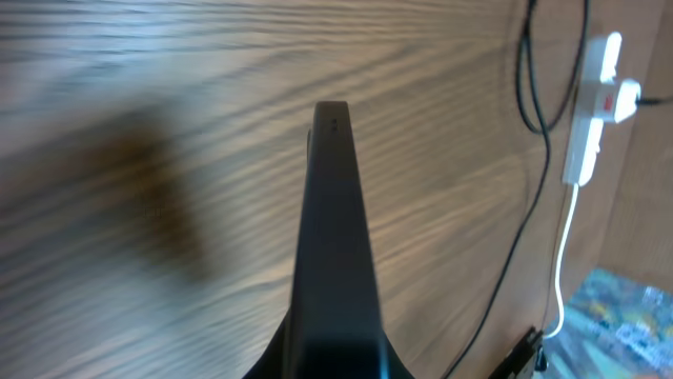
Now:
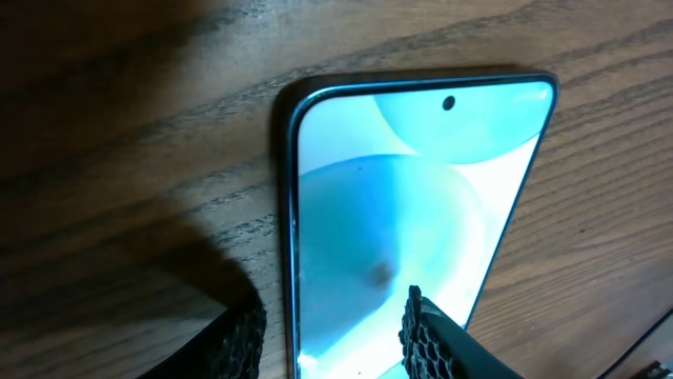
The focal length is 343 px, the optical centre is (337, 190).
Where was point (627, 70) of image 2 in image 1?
[288, 116]
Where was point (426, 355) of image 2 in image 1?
on the gripper
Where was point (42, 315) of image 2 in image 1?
out of view
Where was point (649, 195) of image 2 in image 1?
[385, 189]
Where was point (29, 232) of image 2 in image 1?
out of view
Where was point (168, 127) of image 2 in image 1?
out of view
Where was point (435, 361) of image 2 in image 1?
on the gripper
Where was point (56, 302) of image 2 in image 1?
out of view
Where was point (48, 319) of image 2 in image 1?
out of view
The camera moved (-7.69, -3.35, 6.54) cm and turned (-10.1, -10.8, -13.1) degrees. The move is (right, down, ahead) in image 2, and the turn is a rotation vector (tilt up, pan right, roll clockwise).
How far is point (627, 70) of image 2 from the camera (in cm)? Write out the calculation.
Match in image 1: (288, 116)
Lens distortion: small
Corrected for the turn = (288, 116) rotated by (10.1, 10.8, 13.1) degrees = (378, 48)
Parallax in x = 378 - 627 = -249 px
Pixels from centre = 378 - 337 = 41 px
Depth = (focal length * move right - pixels from centre * move ahead) / parallax = (343 * (-7.69) - 41 * 6.54) / (-249) = (-2637.67 - 268.14) / (-249) = -2905.81 / (-249) = 11.7 cm
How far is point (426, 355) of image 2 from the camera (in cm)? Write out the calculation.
Match in image 1: it moves with the camera, so can't triangulate
Depth by eye: about 8.0 cm
